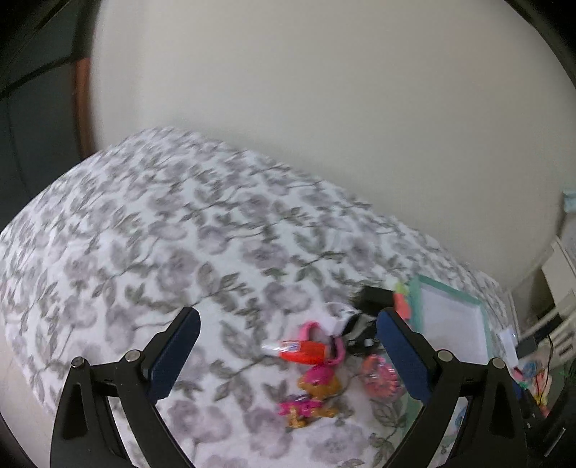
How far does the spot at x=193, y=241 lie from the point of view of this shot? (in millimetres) 321 millimetres.
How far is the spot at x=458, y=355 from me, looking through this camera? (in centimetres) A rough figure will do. 28 centimetres.
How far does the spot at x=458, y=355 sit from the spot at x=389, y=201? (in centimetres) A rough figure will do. 40 centimetres.
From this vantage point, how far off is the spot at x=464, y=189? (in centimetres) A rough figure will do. 41 centimetres.
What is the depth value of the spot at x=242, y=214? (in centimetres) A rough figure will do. 38 centimetres.
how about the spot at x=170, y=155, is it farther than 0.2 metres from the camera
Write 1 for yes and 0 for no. 1
